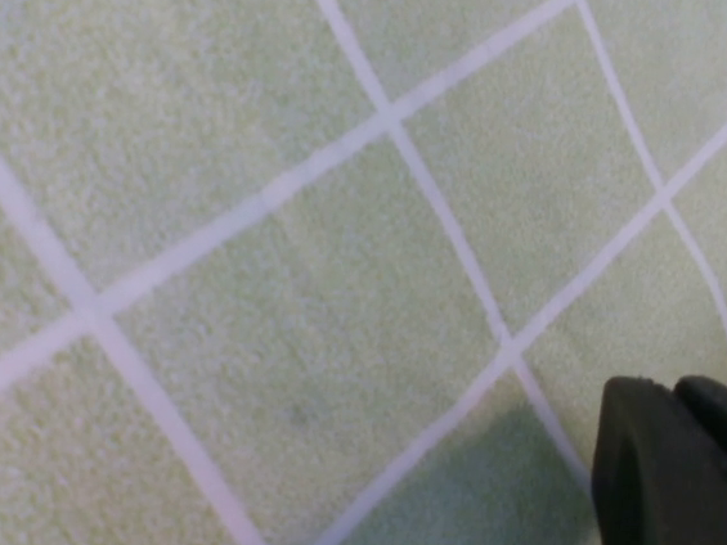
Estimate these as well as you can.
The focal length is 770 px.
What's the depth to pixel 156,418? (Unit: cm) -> approximately 8.5 cm
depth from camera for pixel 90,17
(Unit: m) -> approximately 0.084 m
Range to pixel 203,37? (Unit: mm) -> approximately 92 mm
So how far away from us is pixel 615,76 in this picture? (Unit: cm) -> approximately 13.5 cm
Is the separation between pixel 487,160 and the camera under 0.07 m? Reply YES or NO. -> NO
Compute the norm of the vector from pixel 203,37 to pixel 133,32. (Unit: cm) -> approximately 0.8 cm
